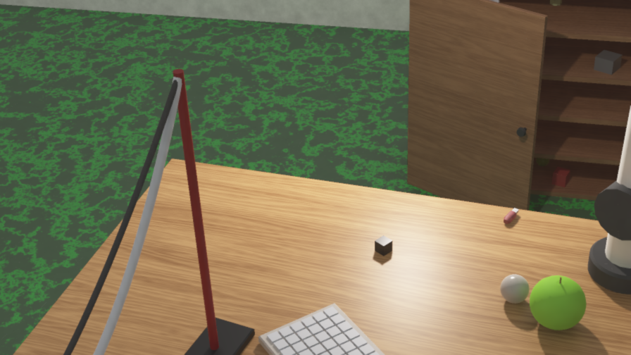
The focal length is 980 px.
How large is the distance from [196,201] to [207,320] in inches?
7.89

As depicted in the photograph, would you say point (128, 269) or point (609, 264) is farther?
point (609, 264)

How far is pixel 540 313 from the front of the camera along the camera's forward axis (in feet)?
4.533

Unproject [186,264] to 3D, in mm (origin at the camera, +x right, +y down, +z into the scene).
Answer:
(-207, 139, 1571)

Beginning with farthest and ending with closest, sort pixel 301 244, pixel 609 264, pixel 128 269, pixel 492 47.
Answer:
pixel 492 47 > pixel 301 244 > pixel 609 264 > pixel 128 269

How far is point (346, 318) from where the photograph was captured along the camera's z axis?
4.688 ft

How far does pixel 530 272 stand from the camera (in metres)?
1.519

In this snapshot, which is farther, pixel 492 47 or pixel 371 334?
pixel 492 47

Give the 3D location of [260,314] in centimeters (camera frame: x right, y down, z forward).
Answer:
(-8.3, 20.5, 146.4)

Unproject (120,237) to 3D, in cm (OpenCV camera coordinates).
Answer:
(-22.0, 6.7, 110.3)

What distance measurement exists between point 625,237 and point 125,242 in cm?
79.1

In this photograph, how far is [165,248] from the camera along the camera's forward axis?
5.275ft

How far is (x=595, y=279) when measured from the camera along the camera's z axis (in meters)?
1.488

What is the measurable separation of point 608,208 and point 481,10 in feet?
4.570

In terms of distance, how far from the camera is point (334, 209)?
1.681m

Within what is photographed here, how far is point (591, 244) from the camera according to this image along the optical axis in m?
1.573

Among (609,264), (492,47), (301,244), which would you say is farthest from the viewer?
(492,47)

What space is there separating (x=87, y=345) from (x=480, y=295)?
0.587 meters

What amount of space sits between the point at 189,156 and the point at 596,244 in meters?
0.679

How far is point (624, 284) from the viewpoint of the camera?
145.5cm

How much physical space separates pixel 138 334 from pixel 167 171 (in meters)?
0.437

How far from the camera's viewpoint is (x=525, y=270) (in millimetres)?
1525

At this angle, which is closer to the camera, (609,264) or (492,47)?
(609,264)
